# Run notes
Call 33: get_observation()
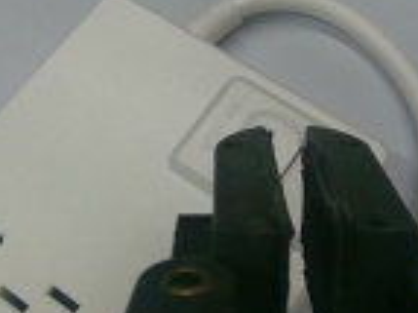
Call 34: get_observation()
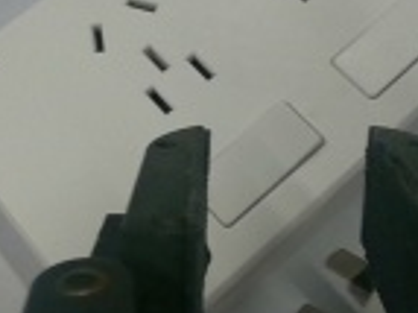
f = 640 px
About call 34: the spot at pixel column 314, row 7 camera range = 6 inches
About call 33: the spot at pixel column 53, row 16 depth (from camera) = 8 inches
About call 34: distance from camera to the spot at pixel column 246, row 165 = 6 inches
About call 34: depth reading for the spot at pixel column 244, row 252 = 5 inches
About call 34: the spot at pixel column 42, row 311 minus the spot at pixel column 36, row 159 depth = -3 inches
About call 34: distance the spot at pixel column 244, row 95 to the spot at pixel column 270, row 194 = 1 inch
